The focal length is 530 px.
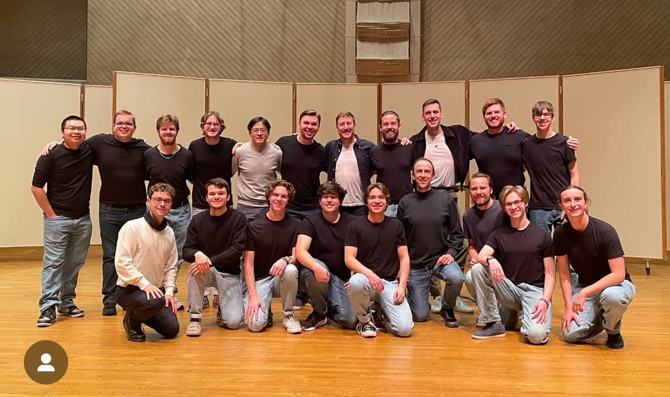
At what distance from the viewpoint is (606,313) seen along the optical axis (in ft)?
9.74

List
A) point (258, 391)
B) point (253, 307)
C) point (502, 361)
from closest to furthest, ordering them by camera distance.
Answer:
point (258, 391), point (502, 361), point (253, 307)

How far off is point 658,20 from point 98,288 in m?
7.21

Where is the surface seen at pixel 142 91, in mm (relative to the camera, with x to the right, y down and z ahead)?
(-2104, -1173, 5750)

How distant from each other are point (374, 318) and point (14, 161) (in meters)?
4.82

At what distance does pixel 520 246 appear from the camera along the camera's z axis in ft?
10.6

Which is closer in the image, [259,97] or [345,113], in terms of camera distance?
[345,113]

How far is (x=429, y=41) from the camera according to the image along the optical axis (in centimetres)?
719

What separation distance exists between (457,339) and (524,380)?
752 millimetres

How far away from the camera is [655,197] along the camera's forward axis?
17.9ft

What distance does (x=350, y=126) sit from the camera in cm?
396

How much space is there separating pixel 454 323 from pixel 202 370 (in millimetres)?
1729

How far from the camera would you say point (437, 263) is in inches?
143

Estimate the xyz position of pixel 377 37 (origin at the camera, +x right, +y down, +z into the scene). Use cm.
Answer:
(56, -215, 704)

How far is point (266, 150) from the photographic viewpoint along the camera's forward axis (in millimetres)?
4027

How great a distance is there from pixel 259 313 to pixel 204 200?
113cm

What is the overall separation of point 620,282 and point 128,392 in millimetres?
2578

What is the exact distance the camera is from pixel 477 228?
358 centimetres

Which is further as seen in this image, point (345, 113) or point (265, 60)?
point (265, 60)

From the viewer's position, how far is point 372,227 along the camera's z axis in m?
3.42

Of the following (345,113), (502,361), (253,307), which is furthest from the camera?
(345,113)

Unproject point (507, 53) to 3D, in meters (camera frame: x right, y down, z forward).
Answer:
(2.32, -1.95, 7.09)

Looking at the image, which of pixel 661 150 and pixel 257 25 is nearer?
pixel 661 150
